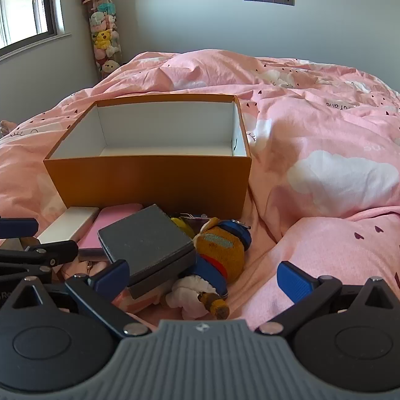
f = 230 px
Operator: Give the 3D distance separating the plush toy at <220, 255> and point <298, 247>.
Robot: 91 mm
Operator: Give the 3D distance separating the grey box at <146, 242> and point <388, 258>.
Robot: 229 mm
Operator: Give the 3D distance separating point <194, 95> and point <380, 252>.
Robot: 399 mm
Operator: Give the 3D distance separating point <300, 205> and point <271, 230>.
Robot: 54 mm
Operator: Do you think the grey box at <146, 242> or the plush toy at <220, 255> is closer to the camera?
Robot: the grey box
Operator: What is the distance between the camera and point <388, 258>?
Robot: 154 mm
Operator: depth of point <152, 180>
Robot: 300 mm
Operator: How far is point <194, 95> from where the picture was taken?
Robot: 416 mm
